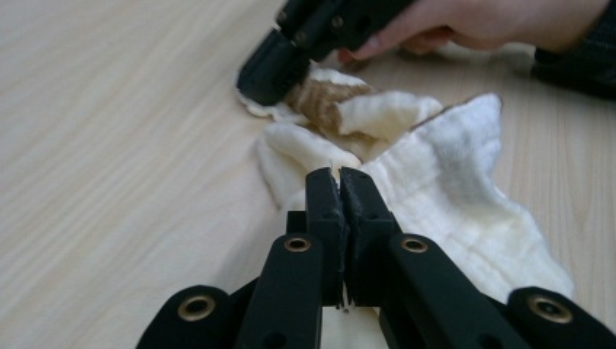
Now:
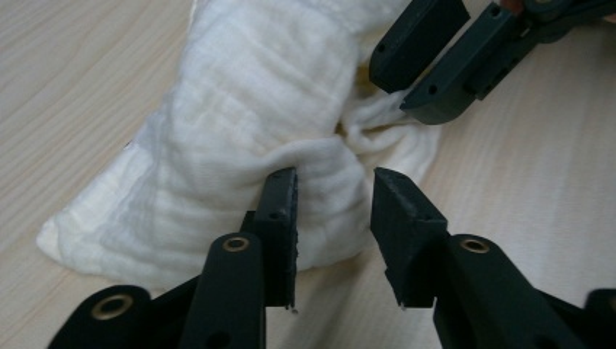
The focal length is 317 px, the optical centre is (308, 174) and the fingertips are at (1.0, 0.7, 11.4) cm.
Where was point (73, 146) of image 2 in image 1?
[80, 198]
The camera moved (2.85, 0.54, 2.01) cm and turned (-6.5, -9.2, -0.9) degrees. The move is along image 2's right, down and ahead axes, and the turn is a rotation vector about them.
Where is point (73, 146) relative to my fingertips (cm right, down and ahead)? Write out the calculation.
In image 1: (80, 198)
Lens distortion: small
With the camera's turn undone = (80, 198) rotated by (6.5, 9.2, 0.9) degrees = (150, 158)
Parallax in x = 150 - 73 = 77 px
Pixels from centre = 150 - 308 = -158 px
Depth = (focal length * move right - pixels from centre * move ahead) / parallax = (317 * 2.85 - (-158) * 2.01) / 77 = (903.45 - (-317.58)) / 77 = 1221.03 / 77 = 15.9 cm
Right of the camera: about -12.0 cm
Down from the camera: about -1.5 cm
From the fingertips = (right, down, depth) - fingertips = (-12.0, -1.5, 15.9) - (1.0, 0.7, 11.4) = (-13.0, -2.2, 4.5) cm
Is that point where the fingertips would close? no
